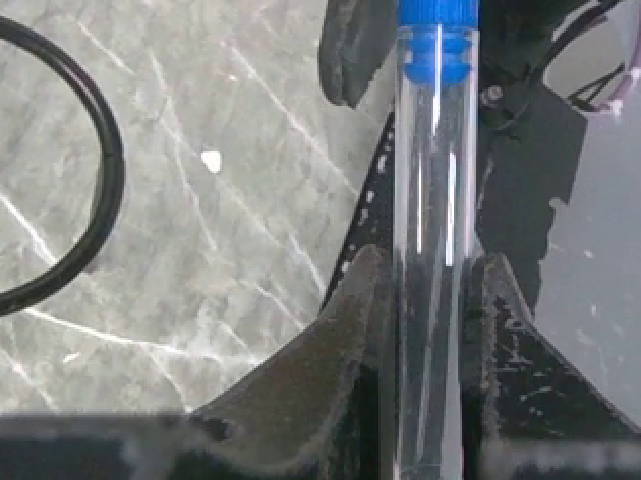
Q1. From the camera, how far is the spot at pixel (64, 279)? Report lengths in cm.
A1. Depth: 23.4cm.

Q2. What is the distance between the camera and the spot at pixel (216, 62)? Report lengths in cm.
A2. Depth: 41.7cm.

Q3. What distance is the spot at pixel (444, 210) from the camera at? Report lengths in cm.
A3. Roughly 13.0cm from the viewpoint.

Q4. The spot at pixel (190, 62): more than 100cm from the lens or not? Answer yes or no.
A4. No

